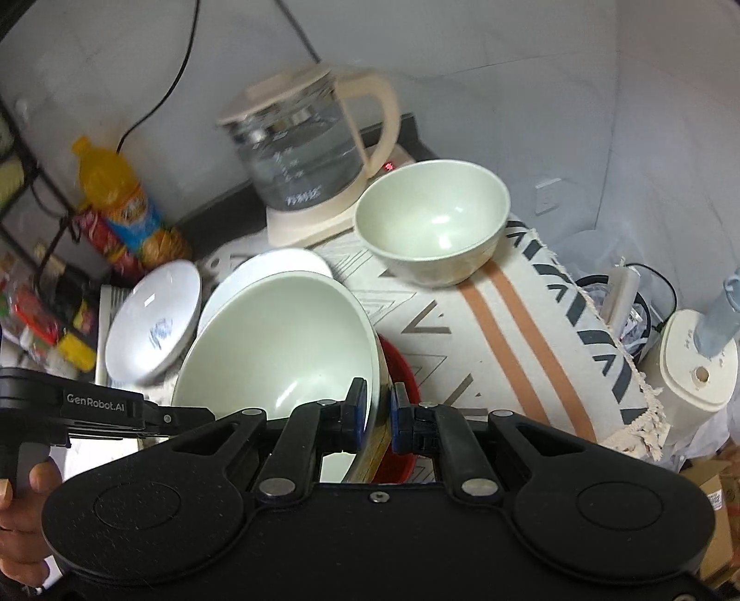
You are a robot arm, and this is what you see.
**Distance of point 589,209 relative to the small pale-green bowl @ 433,222? Give it in cm. Answer in JSON.**
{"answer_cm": 75.3}

**Tell me the distance from the viewpoint to the cream handle @ 391,115. Give it in cm. Answer in JSON.**
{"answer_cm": 36.9}

**Range to point 496,74? Give it in cm. Answer in JSON.**
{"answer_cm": 49.1}

**Need depth of the small pale-green bowl @ 433,222 from the camera. Give it in cm. Answer in JSON.**
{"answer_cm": 37.6}

**When you look at this photo, can you tell me which of the two, point 451,311 or point 284,281, is positioned farther away from the camera that took it? Answer in JSON.**
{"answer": "point 451,311"}

